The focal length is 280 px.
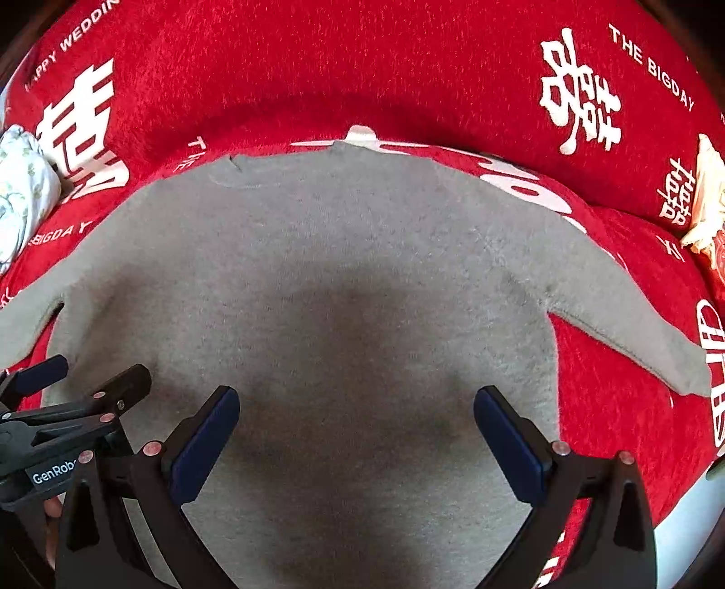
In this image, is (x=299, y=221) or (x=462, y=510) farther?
(x=299, y=221)

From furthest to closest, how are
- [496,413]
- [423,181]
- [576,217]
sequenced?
[576,217] → [423,181] → [496,413]

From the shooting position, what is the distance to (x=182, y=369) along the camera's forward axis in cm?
14.1

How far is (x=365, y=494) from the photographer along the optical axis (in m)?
0.112

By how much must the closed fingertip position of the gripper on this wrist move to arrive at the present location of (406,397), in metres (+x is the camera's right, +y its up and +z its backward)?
(0.025, -0.008, -0.007)

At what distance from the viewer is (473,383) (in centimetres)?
13.9

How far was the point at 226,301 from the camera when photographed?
16.5cm

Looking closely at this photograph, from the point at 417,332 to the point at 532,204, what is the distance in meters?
0.210

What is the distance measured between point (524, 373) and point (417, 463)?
8.0 centimetres

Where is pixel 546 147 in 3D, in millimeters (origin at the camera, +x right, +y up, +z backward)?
(261, 222, -266)

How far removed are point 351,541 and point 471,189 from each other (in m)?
0.291

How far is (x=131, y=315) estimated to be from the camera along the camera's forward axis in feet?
0.518

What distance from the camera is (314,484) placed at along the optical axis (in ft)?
0.375

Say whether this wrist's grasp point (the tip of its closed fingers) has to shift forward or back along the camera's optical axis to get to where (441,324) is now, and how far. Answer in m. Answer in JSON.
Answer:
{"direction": "forward", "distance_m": 0.027}

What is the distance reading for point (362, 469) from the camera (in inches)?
4.67

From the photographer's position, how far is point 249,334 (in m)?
0.153

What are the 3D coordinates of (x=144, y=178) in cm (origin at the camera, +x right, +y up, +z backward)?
(-37.9, 23.5, -35.0)

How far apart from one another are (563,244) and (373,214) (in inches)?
7.06

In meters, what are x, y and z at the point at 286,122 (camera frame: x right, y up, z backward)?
(-0.091, 0.248, -0.300)

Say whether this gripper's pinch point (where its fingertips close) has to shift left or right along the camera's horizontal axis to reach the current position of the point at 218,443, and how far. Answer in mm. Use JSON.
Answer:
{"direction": "left", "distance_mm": 52}

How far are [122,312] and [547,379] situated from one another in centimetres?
29.6

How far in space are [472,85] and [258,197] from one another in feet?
0.898

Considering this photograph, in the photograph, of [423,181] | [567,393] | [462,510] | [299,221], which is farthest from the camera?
[423,181]

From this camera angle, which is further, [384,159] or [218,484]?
[384,159]

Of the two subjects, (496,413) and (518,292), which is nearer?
(496,413)

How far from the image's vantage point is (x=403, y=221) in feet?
0.669

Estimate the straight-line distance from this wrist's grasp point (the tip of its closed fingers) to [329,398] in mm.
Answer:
18
